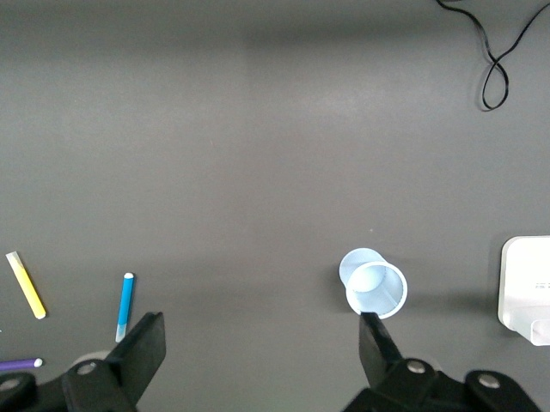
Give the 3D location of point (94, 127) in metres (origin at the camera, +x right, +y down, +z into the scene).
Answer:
(-0.310, -0.136, 0.562)

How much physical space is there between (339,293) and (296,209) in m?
0.172

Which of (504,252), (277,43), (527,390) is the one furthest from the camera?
(527,390)

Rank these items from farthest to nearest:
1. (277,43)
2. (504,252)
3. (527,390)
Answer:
1. (527,390)
2. (504,252)
3. (277,43)

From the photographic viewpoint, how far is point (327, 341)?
612 millimetres

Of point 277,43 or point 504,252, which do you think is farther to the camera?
point 504,252

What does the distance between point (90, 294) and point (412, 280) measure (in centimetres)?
58.7

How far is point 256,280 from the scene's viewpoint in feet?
1.960

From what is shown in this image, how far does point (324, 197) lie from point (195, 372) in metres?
0.410

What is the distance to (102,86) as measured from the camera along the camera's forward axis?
1.808 feet

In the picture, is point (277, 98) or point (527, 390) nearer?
point (277, 98)

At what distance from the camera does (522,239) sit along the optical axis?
0.565 meters

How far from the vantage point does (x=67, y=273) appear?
603mm

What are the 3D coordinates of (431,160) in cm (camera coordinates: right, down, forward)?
(26.0, -8.0, 55.8)

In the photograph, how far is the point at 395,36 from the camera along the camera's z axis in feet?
1.735

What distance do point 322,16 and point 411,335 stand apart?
22.53 inches

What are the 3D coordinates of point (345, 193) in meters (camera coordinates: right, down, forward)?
(0.117, -0.023, 0.570)

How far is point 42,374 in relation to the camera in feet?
2.089

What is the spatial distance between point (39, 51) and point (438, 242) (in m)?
0.748

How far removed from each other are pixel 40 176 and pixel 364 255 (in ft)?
1.904

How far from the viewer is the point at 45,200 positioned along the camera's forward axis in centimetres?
58.3

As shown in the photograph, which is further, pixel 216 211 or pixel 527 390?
pixel 527 390

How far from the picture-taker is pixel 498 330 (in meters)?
0.601
